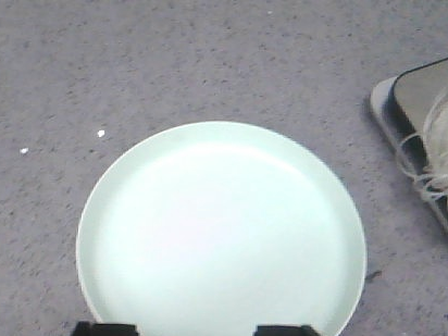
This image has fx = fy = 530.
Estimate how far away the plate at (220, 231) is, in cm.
33.9
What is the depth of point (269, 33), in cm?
43.4
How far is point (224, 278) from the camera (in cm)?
34.9
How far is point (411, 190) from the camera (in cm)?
37.7
